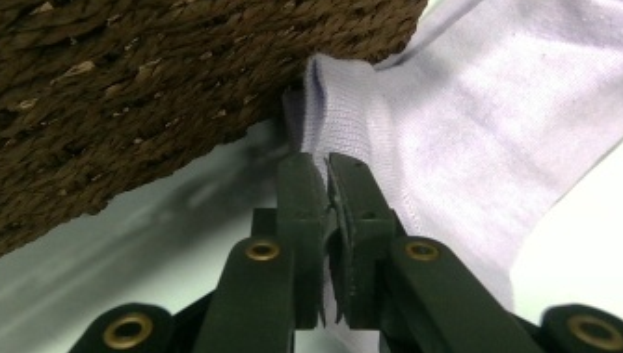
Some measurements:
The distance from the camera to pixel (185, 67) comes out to 0.105 m.
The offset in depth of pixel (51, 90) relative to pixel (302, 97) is -0.046 m.
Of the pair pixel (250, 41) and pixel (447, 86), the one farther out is pixel (447, 86).
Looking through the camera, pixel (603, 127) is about 0.147 m away.
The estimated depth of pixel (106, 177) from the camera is 0.114 m.
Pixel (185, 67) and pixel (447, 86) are 0.091 m apart.
